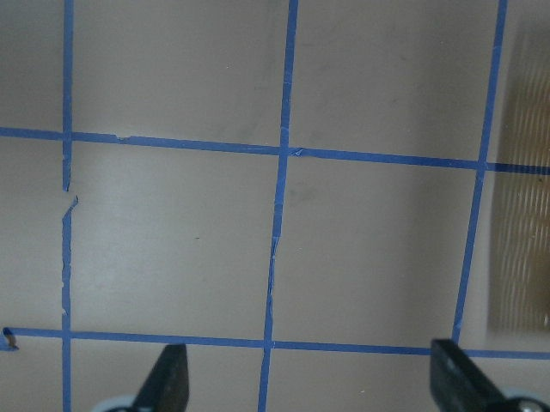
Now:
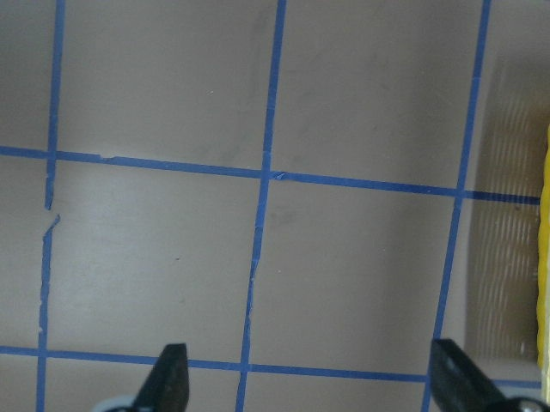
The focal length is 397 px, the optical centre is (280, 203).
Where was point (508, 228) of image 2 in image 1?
[531, 200]
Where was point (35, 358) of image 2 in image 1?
[60, 339]
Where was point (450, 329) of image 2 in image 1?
[473, 302]
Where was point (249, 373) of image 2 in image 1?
[273, 350]
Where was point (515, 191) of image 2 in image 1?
[538, 162]
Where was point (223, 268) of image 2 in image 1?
[243, 246]
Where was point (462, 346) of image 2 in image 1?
[484, 319]
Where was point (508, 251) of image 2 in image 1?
[531, 223]
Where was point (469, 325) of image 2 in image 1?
[491, 299]
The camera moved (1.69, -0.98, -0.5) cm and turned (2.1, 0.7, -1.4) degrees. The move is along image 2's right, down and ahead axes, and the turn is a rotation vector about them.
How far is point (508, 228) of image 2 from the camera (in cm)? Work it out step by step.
Same point in image 1: (531, 200)
Lens distortion: small
With the camera's turn undone = (531, 200) rotated by (-2.1, -0.7, 1.4) degrees = (524, 221)
Parallax in x = 524 - 508 = 16 px
Pixels from centre = 524 - 280 = 244 px
Depth = (focal length * move right - pixels from centre * move ahead) / parallax = (397 * 1.69 - 244 * (-0.5)) / 16 = (670.93 - (-122)) / 16 = 792.93 / 16 = 49.6 cm
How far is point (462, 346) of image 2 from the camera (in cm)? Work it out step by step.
Same point in image 1: (484, 319)
Lens distortion: small
With the camera's turn undone = (484, 319) rotated by (-2.1, -0.7, 1.4) degrees = (477, 339)
Parallax in x = 477 - 462 = 15 px
Pixels from centre = 477 - 280 = 197 px
Depth = (focal length * move right - pixels from centre * move ahead) / parallax = (397 * 1.69 - 197 * (-0.5)) / 15 = (670.93 - (-98.5)) / 15 = 769.43 / 15 = 51.3 cm
